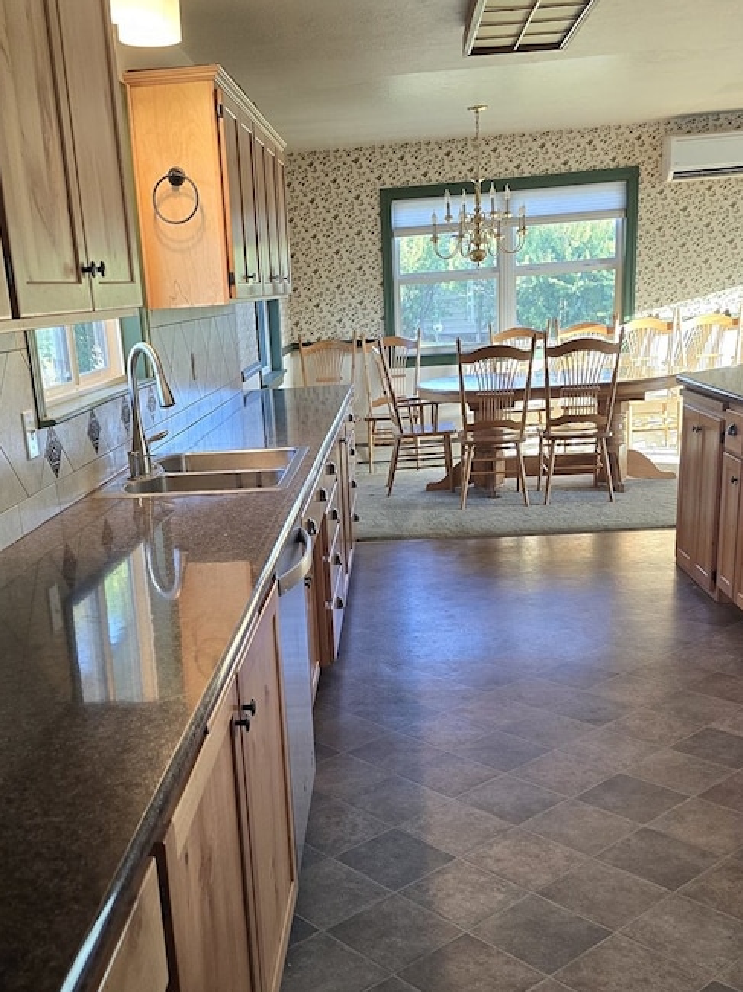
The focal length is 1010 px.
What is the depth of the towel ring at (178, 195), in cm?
321.9
